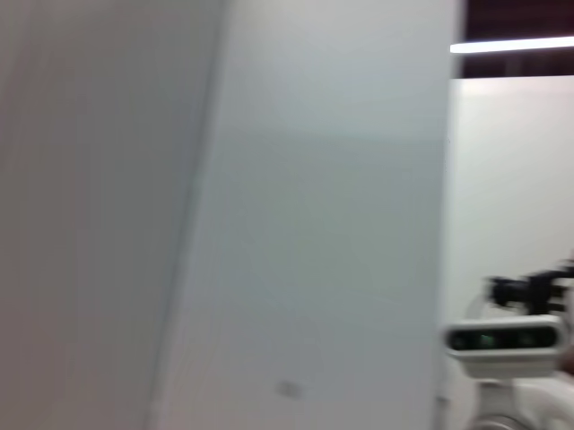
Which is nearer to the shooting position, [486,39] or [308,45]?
[308,45]

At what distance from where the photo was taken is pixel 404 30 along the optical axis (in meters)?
0.864

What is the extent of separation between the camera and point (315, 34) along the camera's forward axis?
89.5cm

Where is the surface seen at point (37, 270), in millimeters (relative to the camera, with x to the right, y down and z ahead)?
(-234, 52, 530)

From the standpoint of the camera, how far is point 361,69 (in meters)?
0.862

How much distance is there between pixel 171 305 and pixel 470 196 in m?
2.335

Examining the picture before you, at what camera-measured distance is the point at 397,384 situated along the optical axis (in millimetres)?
735

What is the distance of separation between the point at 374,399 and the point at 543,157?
96.46 inches

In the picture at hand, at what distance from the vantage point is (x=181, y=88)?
0.780m

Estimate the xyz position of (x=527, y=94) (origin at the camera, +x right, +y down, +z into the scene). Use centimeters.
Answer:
(129.8, -64.9, 290.5)

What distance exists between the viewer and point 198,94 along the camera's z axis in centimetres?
82.8

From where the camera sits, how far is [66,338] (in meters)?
0.574

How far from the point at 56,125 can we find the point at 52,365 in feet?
0.792

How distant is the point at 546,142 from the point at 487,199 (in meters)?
0.423

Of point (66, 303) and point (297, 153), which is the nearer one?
point (66, 303)

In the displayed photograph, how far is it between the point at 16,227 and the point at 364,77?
22.14 inches

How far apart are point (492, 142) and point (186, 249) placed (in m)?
2.437

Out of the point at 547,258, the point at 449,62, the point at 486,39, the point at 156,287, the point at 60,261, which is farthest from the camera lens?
the point at 486,39

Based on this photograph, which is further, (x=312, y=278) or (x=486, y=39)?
(x=486, y=39)

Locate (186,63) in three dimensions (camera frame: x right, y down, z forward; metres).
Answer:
(-0.136, -0.222, 0.788)

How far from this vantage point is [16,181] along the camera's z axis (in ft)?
1.644

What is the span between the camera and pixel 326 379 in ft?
2.479

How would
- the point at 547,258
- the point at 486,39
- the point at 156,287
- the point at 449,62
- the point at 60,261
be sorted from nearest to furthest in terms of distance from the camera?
1. the point at 60,261
2. the point at 156,287
3. the point at 449,62
4. the point at 547,258
5. the point at 486,39
